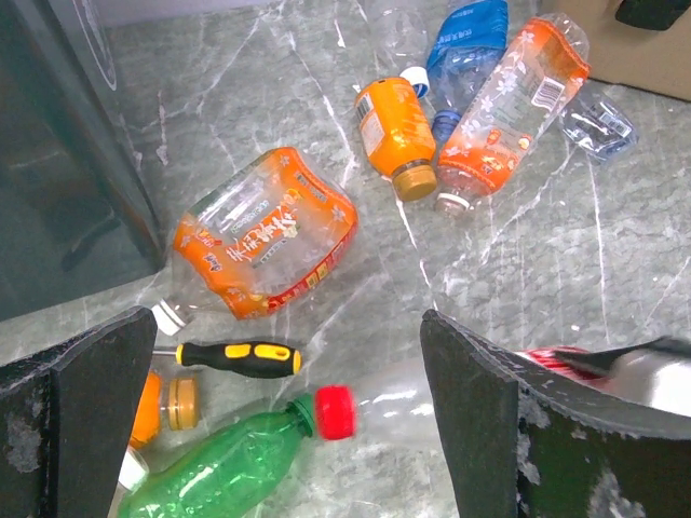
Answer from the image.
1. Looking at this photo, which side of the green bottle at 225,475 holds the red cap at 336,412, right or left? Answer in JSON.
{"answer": "right"}
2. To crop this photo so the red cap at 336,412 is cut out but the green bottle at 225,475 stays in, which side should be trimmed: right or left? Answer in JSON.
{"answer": "right"}
